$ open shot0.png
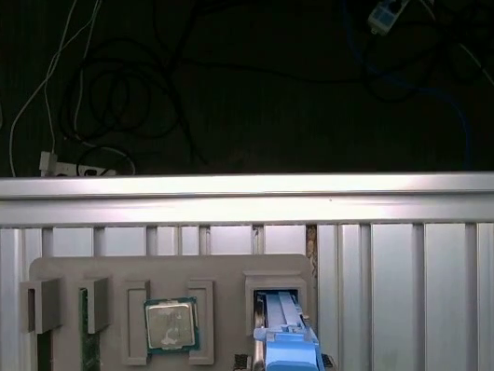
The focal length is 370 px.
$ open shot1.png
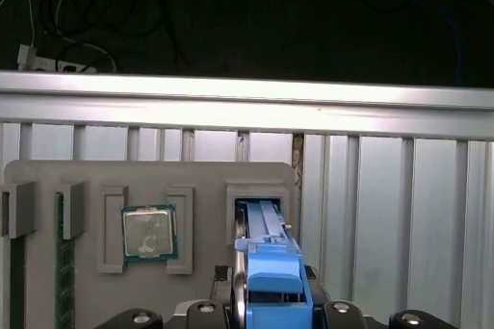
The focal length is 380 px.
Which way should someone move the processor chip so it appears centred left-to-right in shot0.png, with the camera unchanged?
right
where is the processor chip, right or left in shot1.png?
left
